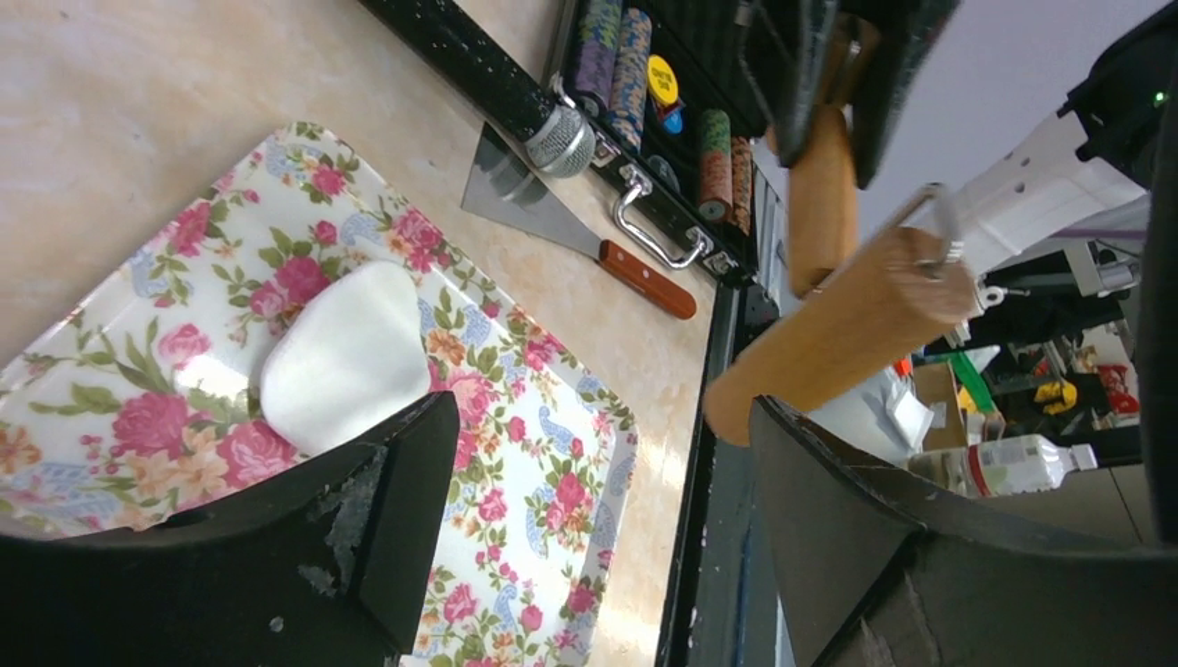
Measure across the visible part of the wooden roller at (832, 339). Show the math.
Physical size: about 2.8 cm
Opposite edges: (806, 302), (861, 380)
Size in pixels = sqrt((861 - 806)^2 + (380 - 302)^2) = 95 px
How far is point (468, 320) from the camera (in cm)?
36.7
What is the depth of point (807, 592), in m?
0.104
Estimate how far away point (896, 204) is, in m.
0.833
